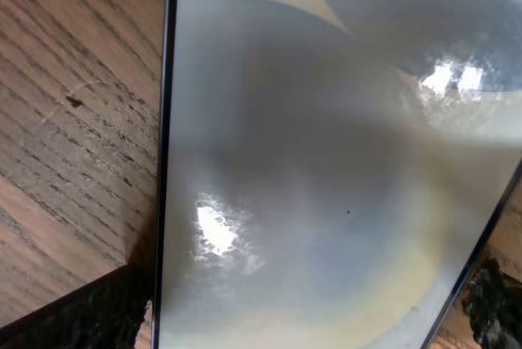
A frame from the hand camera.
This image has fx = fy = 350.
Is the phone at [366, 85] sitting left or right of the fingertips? right
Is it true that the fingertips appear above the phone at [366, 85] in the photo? no
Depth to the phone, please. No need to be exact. 7 centimeters
